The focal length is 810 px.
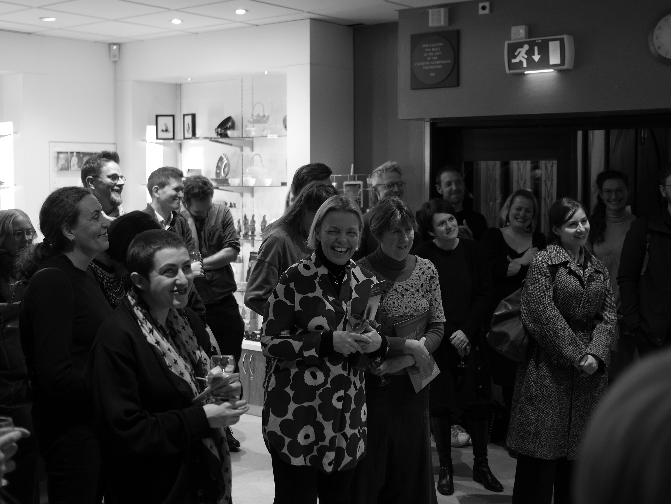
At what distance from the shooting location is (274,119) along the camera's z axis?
26.2 feet

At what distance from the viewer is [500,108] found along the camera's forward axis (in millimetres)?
6117

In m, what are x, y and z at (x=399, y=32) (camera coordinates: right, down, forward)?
(0.53, -1.80, 6.63)

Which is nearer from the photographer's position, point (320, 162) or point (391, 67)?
point (320, 162)

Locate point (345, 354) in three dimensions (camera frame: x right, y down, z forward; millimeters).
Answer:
(35, 371, 2954)

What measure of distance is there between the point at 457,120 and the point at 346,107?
4.15 feet

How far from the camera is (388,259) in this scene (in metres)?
3.63

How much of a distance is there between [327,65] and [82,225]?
462 cm

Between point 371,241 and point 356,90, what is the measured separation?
3270 mm

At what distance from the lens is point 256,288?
12.5 ft

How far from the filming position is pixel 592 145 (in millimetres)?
6117

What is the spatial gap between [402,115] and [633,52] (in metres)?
1.89

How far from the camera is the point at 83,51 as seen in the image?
8143 millimetres

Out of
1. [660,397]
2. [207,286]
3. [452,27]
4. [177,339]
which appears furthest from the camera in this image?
[452,27]

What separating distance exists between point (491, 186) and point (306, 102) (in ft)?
5.69

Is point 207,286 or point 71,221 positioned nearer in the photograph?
point 71,221

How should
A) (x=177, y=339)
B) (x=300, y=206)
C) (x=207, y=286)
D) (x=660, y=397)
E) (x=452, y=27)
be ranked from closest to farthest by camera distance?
(x=660, y=397) < (x=177, y=339) < (x=300, y=206) < (x=207, y=286) < (x=452, y=27)

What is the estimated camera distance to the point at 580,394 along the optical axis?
12.6 ft

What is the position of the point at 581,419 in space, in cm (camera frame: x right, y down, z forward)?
(113, 77, 381)

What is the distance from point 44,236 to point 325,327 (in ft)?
3.58

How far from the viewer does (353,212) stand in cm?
316

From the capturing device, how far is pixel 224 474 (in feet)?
7.90

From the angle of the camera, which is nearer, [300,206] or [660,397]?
[660,397]
